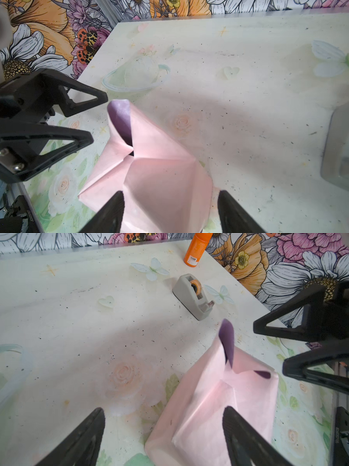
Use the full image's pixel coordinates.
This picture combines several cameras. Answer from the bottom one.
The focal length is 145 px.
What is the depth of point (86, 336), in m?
0.269
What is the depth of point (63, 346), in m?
0.247
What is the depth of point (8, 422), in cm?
18.0
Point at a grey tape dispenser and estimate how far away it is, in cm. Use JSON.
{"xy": [195, 297], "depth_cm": 37.8}
